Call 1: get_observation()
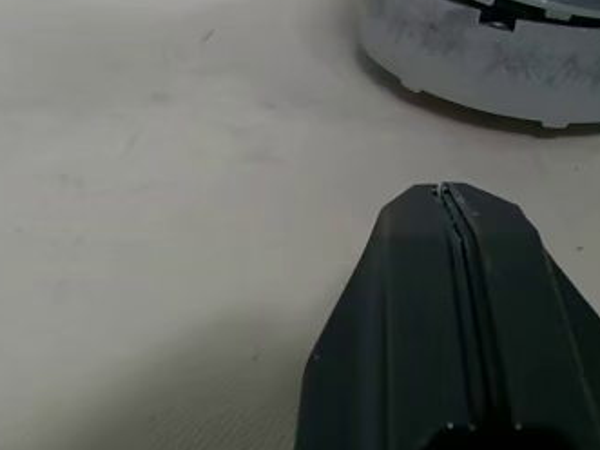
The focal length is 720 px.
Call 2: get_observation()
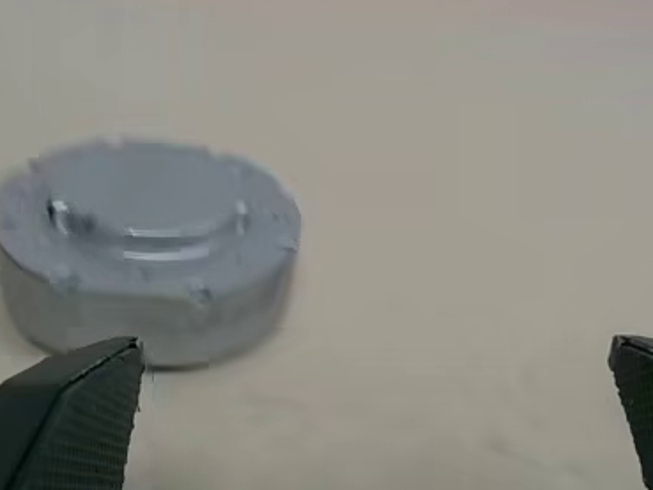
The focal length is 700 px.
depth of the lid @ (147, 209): 0.175 metres
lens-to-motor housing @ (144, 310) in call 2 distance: 0.159 metres
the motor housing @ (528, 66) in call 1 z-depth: 0.144 metres
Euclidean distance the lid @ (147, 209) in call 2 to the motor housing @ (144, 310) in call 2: 0.029 metres
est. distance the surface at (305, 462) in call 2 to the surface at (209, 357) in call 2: 0.039 metres
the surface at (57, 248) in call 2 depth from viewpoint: 0.164 metres
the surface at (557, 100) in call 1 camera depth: 0.148 metres
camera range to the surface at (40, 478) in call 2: 0.064 metres
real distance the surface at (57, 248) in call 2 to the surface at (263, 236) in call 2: 0.050 metres
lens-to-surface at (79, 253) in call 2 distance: 0.163 metres
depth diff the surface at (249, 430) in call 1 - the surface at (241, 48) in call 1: -0.076 metres
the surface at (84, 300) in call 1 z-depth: 0.114 metres
